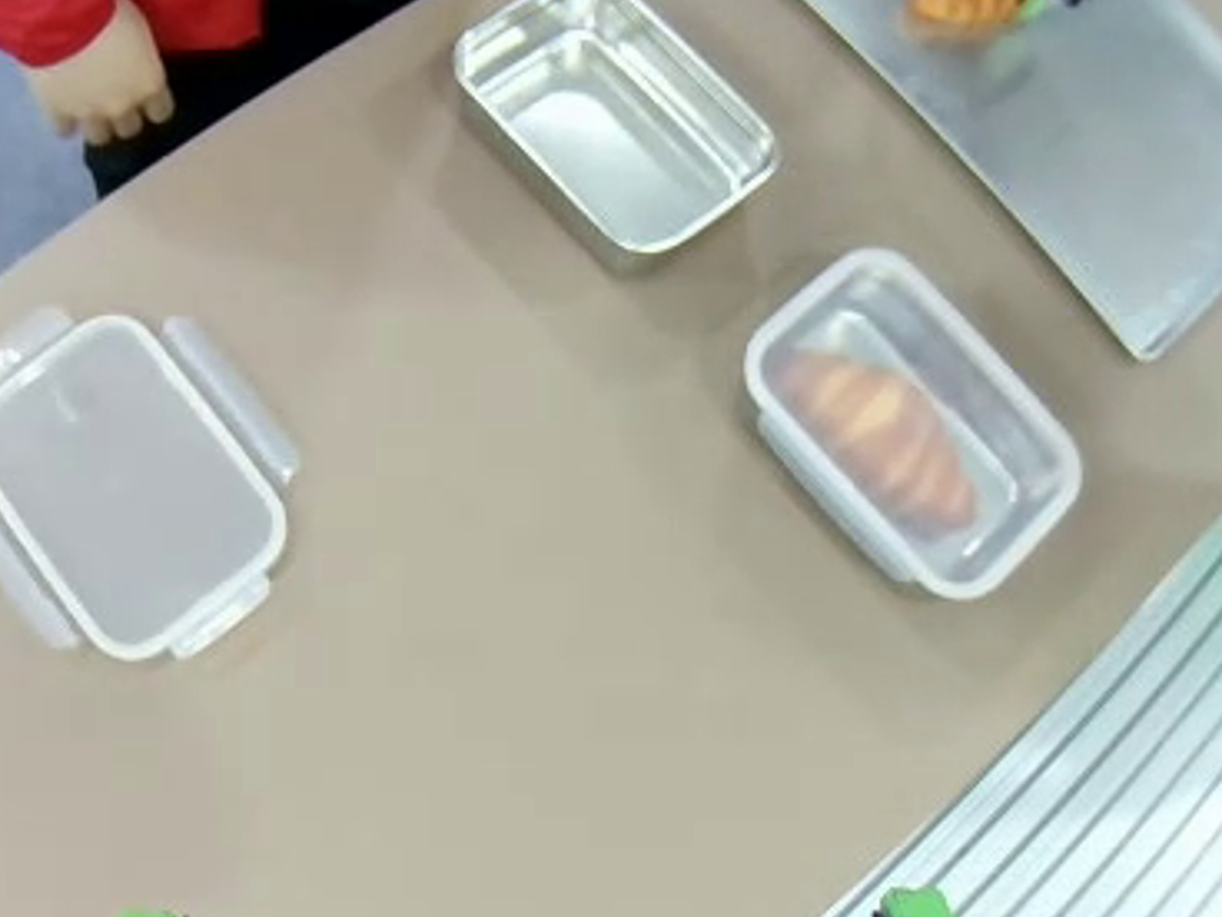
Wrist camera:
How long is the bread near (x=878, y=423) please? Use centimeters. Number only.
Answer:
13.6
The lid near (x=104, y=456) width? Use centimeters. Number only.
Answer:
13.5
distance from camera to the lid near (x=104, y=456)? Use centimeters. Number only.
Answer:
65.0
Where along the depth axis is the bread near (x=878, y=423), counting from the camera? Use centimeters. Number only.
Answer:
66.8
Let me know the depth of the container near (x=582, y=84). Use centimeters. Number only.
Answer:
72.4
